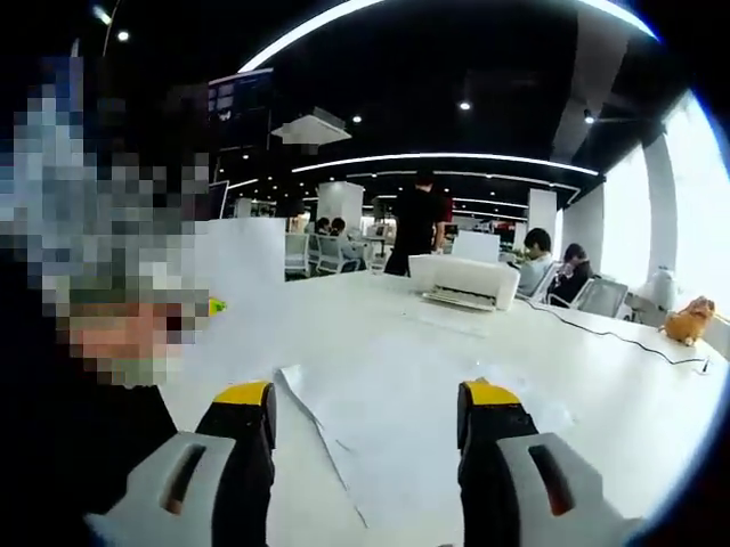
Q1. i need the depth for the point at (329,268)
(in metres)
A1. 3.33m or so.

Q2. Tell me the distance between the white printer near (462,280) and the point at (483,147). (in metres)
A2. Straight line: 3.87m.

Q3. What is the distance between the camera and the white printer near (462,280), in metres?
A3. The camera is 0.83m from the white printer near (462,280).

Q4. How far is the point at (476,217) from where the picture was taken, in metres?
A4. Its depth is about 5.46m.

Q5. distance from camera to the point at (302,180), in metres?
A5. The point at (302,180) sits about 5.38m away.

